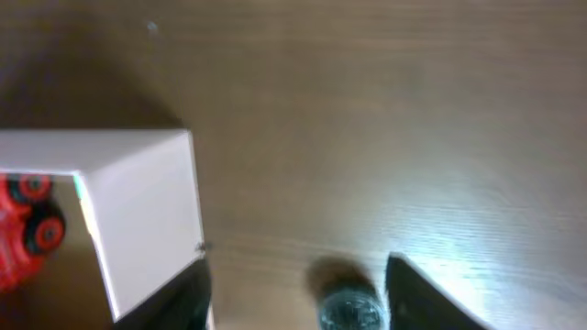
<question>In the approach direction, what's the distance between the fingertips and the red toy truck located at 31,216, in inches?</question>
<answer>4.5</answer>
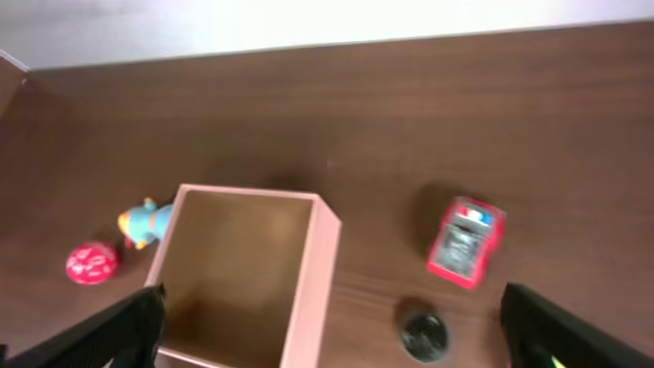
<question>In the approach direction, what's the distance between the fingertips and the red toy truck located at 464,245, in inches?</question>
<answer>7.9</answer>
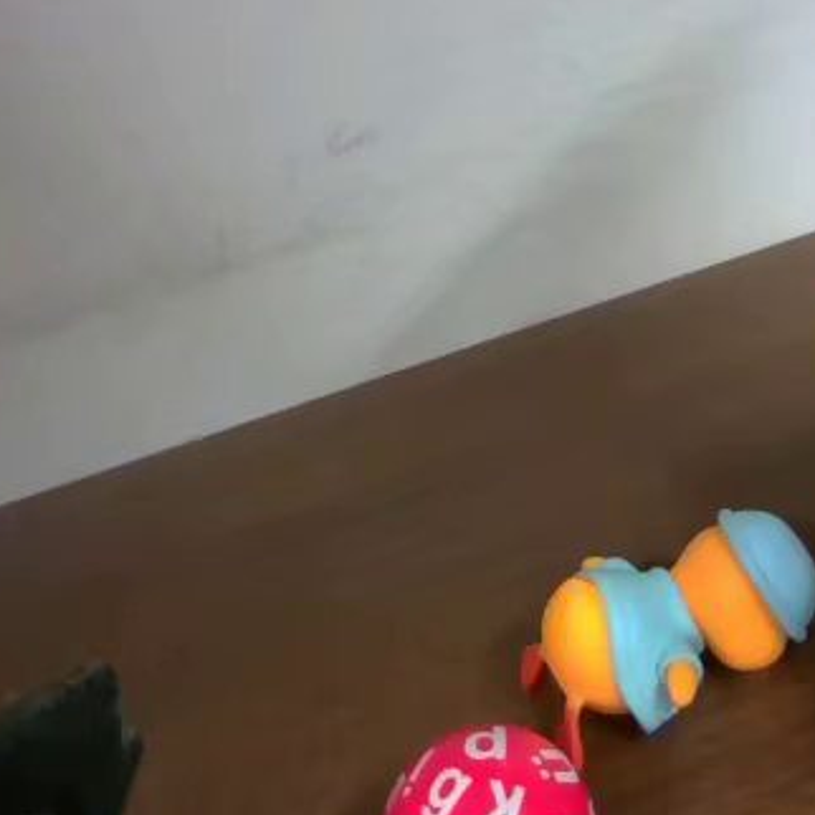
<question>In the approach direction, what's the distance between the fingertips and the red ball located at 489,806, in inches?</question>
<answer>3.0</answer>
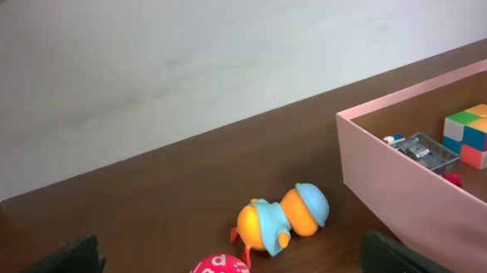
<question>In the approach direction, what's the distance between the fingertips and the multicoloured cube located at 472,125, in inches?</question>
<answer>8.3</answer>
